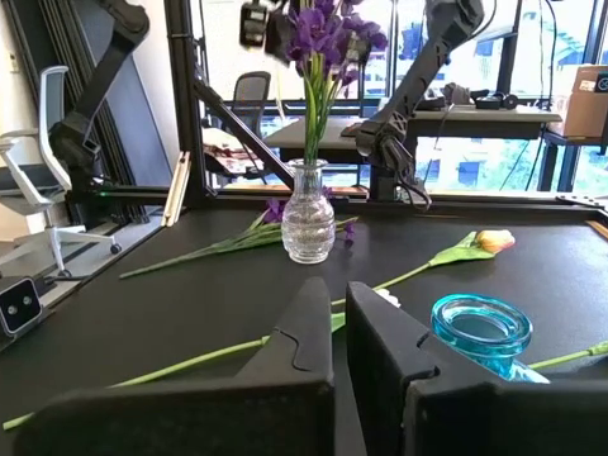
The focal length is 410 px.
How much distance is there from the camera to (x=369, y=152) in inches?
28.12

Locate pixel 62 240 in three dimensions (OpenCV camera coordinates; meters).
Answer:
(-1.578, 0.079, 2.715)

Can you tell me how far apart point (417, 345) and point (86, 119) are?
0.90m

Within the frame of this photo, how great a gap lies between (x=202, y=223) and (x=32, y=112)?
267.3 centimetres

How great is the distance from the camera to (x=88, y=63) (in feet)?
8.35

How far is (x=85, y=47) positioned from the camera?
8.239ft

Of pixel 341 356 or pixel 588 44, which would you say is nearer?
pixel 341 356

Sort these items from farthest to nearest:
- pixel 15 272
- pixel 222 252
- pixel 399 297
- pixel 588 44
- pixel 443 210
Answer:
pixel 588 44 > pixel 15 272 > pixel 443 210 > pixel 222 252 > pixel 399 297

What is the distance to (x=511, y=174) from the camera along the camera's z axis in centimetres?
310.3

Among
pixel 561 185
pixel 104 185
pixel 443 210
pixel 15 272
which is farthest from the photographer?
pixel 561 185

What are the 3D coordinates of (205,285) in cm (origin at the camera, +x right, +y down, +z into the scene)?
(-11.9, 7.0, 50.2)

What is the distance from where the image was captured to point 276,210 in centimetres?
71.3

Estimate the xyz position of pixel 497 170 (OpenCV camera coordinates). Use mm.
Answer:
(1488, -443, 3123)

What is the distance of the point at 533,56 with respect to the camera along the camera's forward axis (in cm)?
301.5

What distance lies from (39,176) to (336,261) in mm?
2412

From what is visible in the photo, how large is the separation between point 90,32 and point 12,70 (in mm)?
549

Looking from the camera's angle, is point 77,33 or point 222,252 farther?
point 77,33

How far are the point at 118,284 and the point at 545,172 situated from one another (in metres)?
3.02

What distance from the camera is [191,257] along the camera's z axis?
0.57m

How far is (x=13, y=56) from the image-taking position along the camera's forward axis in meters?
2.57

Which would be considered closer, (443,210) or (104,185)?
(443,210)

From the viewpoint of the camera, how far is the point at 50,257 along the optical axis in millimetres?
2626

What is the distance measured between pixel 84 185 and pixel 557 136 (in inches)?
97.84
